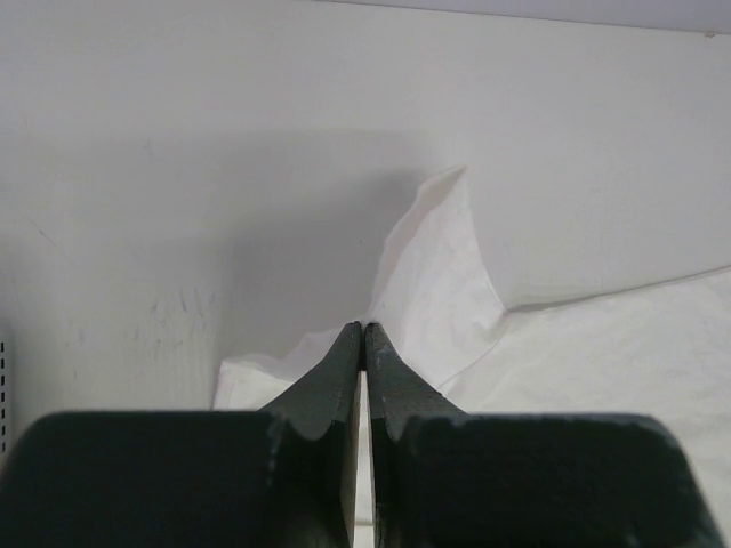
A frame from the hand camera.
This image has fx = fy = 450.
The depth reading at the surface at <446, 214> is 34 cm.
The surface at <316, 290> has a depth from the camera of 33 cm.
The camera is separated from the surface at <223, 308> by 32 cm.
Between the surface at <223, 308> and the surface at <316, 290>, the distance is 7 cm.
